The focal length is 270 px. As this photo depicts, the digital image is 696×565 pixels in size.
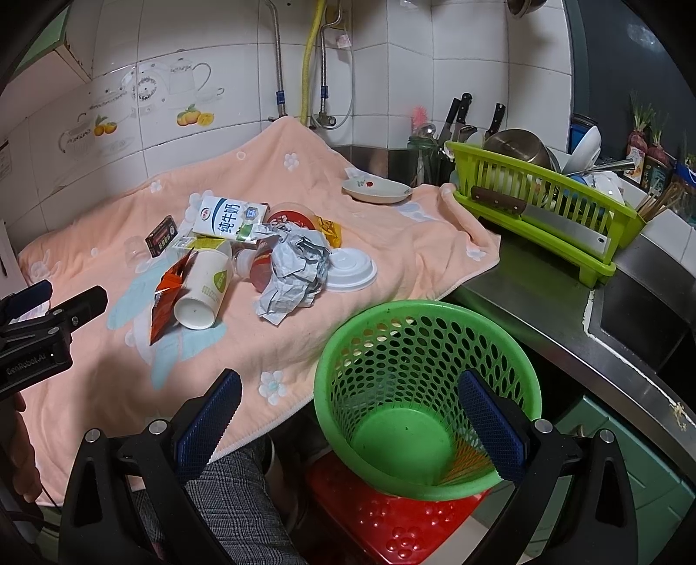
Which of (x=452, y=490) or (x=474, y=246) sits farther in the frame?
(x=474, y=246)

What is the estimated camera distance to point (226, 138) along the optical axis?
1.848ft

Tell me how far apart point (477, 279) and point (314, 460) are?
0.453 metres

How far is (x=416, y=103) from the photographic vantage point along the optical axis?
0.676m

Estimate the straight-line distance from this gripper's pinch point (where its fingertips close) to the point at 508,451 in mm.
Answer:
84

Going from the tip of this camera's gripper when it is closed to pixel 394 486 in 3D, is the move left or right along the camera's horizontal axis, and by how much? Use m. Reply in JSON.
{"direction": "right", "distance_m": 0.039}

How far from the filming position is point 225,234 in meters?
0.351

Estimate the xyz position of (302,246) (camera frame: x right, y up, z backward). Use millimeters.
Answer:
(-49, 53, -286)

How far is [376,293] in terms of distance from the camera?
353 mm

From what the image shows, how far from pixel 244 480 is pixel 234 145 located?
72.5cm

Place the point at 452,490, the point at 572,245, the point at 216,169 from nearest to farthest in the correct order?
the point at 452,490, the point at 572,245, the point at 216,169

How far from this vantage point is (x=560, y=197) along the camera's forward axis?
1.107ft

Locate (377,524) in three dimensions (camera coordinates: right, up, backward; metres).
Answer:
(0.051, -0.380, -0.321)

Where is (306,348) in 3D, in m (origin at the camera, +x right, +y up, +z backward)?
(-0.048, -0.062, -0.307)

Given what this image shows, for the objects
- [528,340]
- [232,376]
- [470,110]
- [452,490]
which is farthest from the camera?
[470,110]

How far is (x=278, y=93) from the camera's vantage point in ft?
1.803

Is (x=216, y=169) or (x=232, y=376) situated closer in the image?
(x=232, y=376)

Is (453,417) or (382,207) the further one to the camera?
(382,207)

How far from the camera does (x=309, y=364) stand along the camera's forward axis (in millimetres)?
324

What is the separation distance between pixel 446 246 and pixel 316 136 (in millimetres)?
473

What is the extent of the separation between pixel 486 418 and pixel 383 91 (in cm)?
83.9

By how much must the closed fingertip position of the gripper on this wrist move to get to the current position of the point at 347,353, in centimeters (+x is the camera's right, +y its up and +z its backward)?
(-0.1, -3.9, -21.5)

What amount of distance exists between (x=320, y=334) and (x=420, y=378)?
23.1cm

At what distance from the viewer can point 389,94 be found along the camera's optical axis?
0.609m

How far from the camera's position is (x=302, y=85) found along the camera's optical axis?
0.573 metres

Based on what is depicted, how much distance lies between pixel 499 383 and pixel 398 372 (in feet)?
0.576

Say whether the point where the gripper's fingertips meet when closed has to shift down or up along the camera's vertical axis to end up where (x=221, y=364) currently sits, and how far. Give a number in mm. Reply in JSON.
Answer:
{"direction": "down", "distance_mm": 34}
